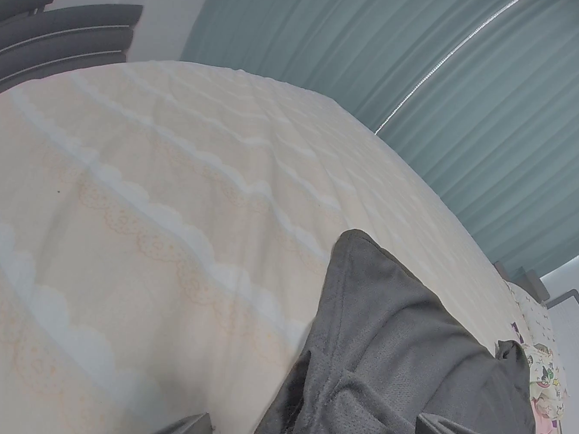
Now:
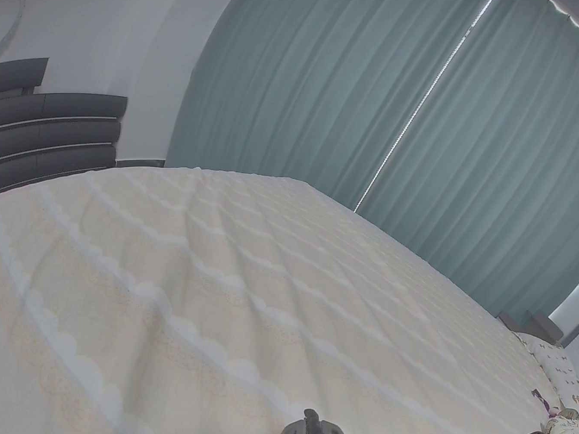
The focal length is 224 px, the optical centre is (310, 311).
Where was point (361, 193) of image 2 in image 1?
[383, 118]
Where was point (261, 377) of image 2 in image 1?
[340, 209]
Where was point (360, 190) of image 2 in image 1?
[382, 116]
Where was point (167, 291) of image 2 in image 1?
[270, 146]
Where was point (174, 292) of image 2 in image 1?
[274, 148]
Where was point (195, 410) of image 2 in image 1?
[308, 211]
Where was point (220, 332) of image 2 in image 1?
[310, 179]
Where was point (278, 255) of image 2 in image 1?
[330, 148]
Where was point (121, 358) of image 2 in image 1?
[257, 172]
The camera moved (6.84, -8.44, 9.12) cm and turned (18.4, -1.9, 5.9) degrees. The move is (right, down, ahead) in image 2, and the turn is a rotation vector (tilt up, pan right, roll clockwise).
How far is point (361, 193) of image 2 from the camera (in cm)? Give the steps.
Same point in image 1: (383, 118)
Lens distortion: too large to triangulate
Depth by eye: about 134.3 cm
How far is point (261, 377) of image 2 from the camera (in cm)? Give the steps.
Same point in image 1: (340, 209)
Lens distortion: too large to triangulate
Depth by eye: about 15.8 cm
